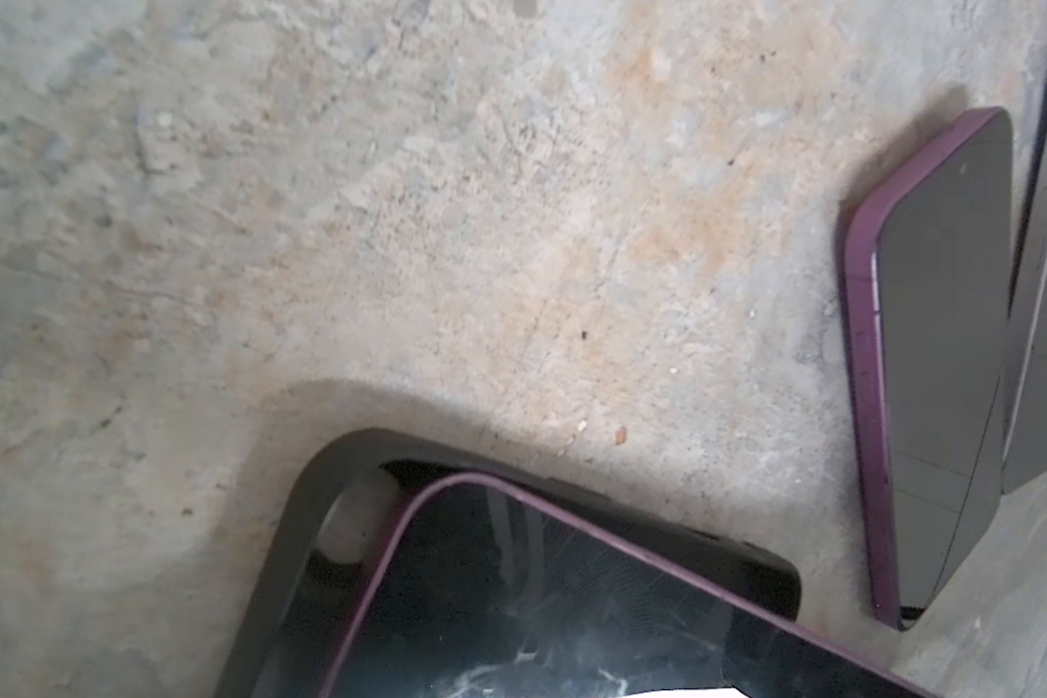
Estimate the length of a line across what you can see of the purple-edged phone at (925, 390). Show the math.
Actual span ≈ 14.6 cm
Edges: (924, 609), (928, 143)
Span in the image = √((928 − 924)² + (609 − 143)²) = 466 px
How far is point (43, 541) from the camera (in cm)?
8.9
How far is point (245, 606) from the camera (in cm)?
10.6
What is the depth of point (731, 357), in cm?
15.8
